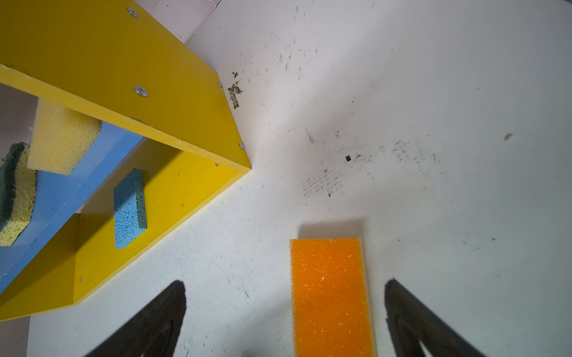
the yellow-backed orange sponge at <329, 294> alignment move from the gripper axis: 3.9 cm right / 7.9 cm down.
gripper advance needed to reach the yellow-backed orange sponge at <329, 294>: 5.4 cm.
